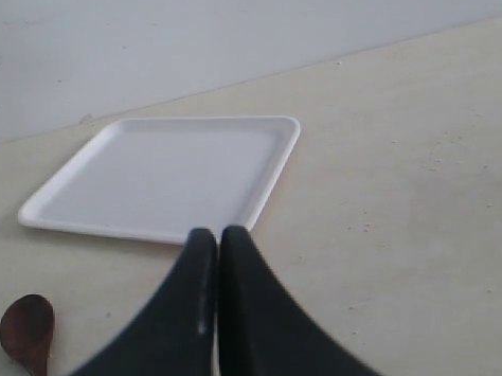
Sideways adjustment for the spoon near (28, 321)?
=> left 14.0 centimetres
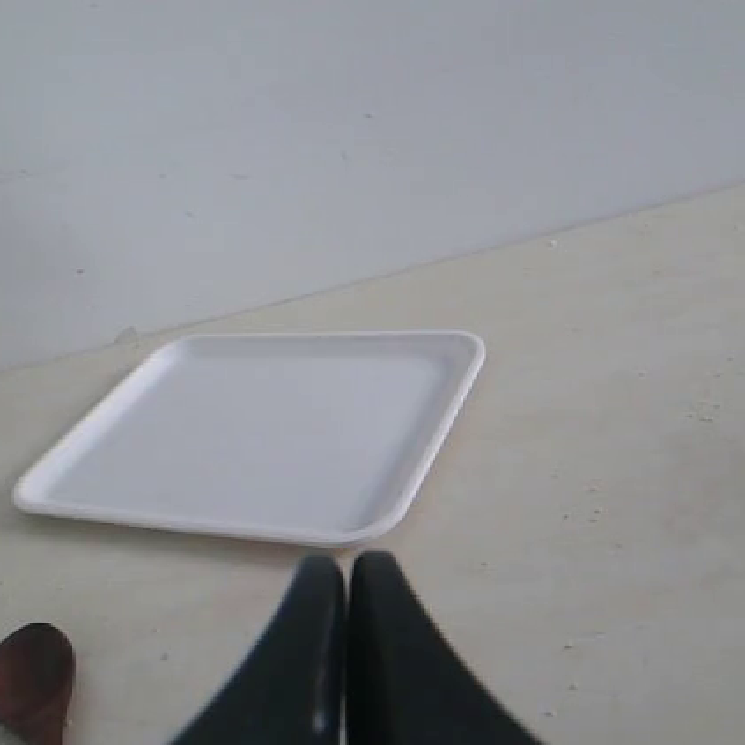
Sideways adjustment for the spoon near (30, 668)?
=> left 14.0 centimetres
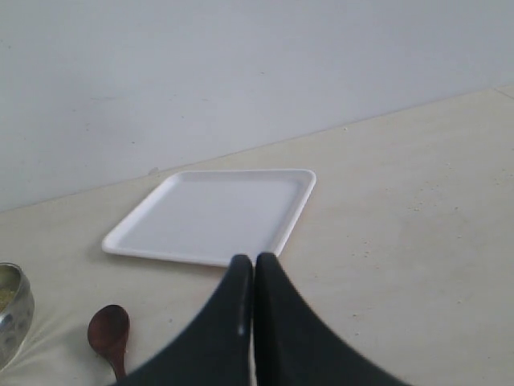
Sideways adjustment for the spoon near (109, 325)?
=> left 14.0 centimetres
